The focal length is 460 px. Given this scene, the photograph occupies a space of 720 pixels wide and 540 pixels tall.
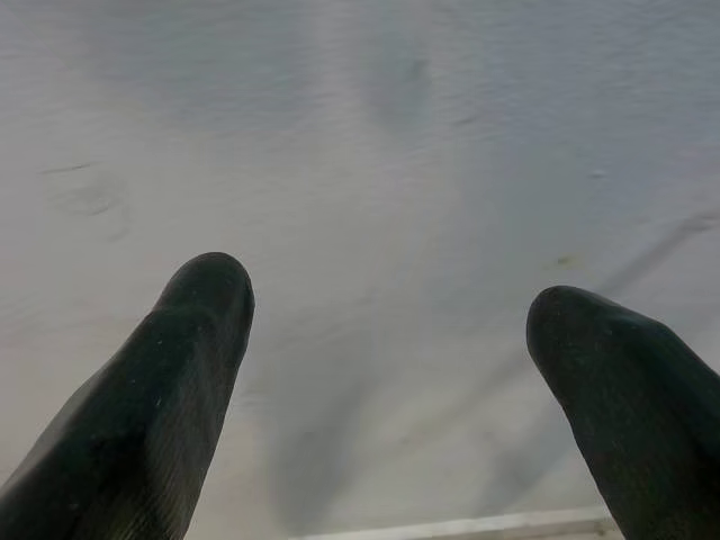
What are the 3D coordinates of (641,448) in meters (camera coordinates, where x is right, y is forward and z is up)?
(0.041, 0.067, -0.026)

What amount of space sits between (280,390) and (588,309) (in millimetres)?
275

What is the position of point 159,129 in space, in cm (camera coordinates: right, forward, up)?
(-8.0, 17.9, 5.4)

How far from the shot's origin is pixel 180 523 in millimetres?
68

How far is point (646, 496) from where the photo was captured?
6.6 cm

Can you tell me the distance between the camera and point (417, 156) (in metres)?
0.203

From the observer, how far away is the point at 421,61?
17.2cm

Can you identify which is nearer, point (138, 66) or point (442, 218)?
point (138, 66)

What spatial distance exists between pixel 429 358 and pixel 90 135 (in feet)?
0.788

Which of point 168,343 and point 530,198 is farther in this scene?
point 530,198

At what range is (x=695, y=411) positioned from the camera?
0.197ft

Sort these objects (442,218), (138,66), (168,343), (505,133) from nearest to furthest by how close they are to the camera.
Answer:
(168,343)
(138,66)
(505,133)
(442,218)

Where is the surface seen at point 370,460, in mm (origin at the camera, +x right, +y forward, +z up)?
(7, 450, -189)

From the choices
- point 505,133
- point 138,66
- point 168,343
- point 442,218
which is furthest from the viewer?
point 442,218

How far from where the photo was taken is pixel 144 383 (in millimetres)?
60

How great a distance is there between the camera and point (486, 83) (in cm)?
18.1

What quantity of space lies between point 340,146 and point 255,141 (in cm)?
3.5

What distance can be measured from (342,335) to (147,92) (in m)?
0.177

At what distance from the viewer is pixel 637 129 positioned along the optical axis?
20.5cm

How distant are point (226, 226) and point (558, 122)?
157 millimetres

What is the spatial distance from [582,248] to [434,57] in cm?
14.6

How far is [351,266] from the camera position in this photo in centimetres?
24.8
